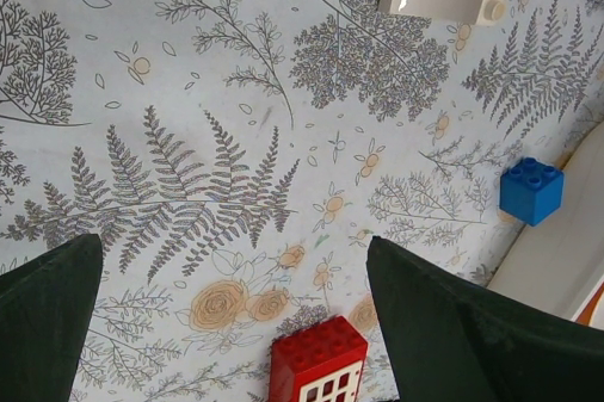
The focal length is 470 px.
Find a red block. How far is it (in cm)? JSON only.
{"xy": [315, 376], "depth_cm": 32.6}
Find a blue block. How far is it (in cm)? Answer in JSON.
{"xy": [530, 185], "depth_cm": 35.9}
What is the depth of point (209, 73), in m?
0.222
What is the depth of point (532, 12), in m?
0.306
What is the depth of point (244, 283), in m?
0.297
